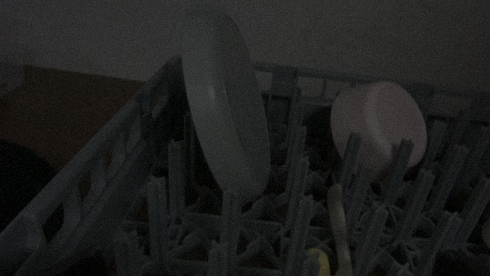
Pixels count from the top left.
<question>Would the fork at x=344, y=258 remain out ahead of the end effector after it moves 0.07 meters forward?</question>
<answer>yes</answer>
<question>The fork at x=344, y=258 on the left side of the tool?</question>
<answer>no</answer>
